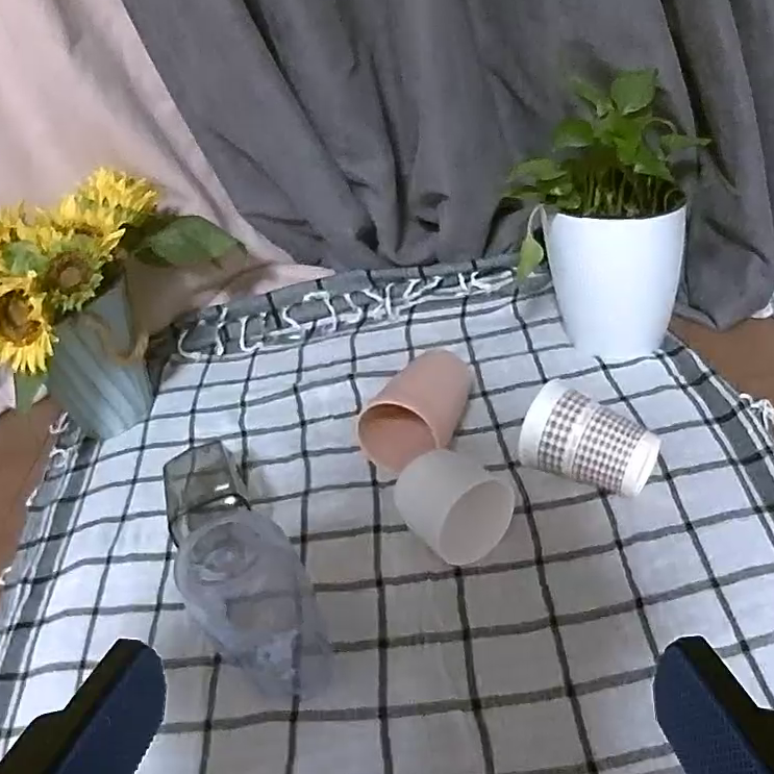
Query: If the photo were rotated 180 degrees, would the pink cup at x=419, y=409 be to the left or right of the sunflower vase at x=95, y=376?
Result: left
Query: If this image were projected onto a thin translucent screen, which side of the pink cup at x=419, y=409 would the checked paper cup at x=569, y=438 seem to be on, left or right, to someone standing beside the projector?
Result: right
Query: If the sunflower vase is ranked as more distant from the camera than the white cup at x=453, y=503, is that ranking wrong or correct?
Result: correct
Query: To have a horizontal scan of the image reach the sunflower vase before the checked paper cup at x=569, y=438, should it begin at the right or left edge?
Result: left
